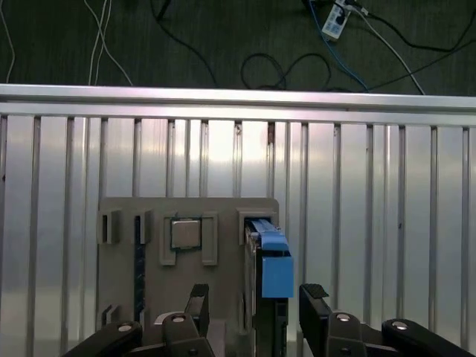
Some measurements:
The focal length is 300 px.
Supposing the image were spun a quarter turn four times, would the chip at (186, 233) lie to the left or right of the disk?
Left
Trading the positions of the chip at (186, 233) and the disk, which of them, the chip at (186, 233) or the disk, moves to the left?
The disk
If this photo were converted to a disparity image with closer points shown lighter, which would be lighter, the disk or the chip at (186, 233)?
The disk
